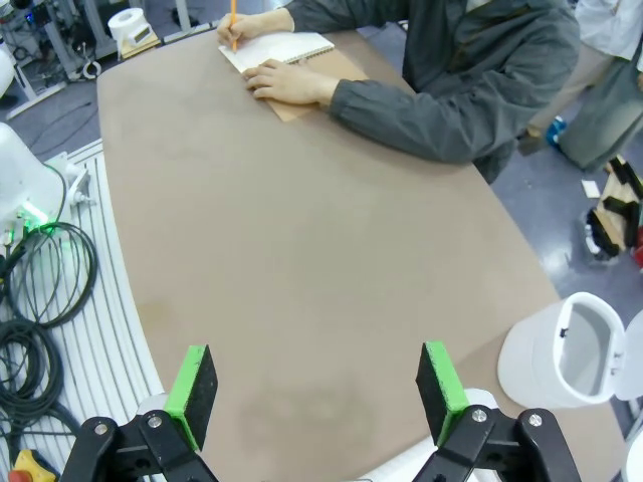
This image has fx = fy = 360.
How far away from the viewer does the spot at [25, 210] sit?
574 mm
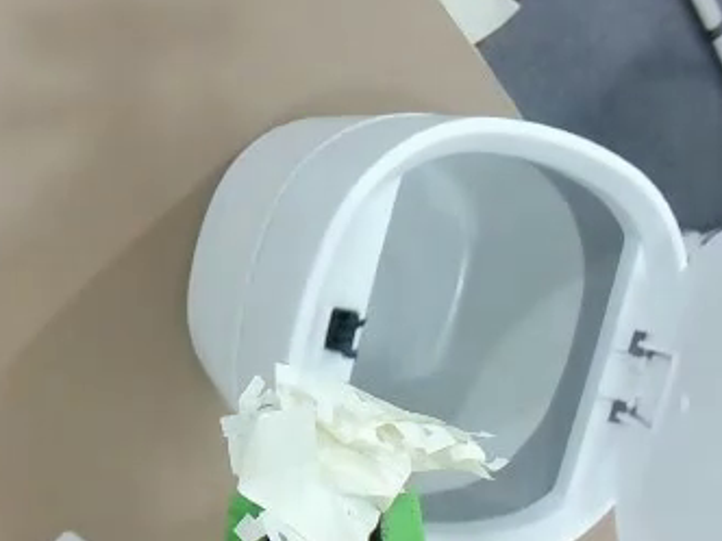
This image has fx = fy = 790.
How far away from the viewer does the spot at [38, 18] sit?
276 mm
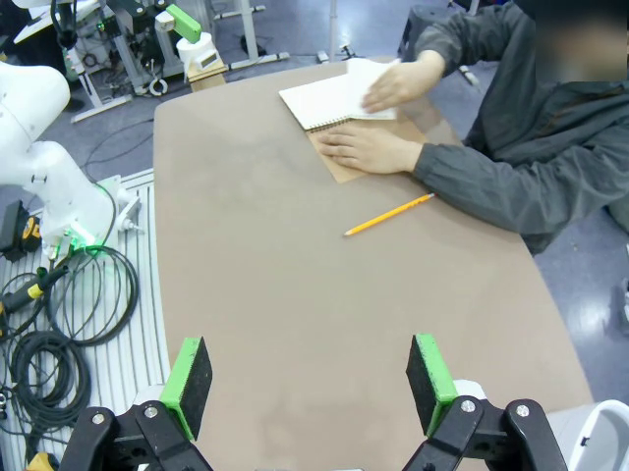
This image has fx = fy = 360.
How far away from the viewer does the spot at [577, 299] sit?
1380 mm
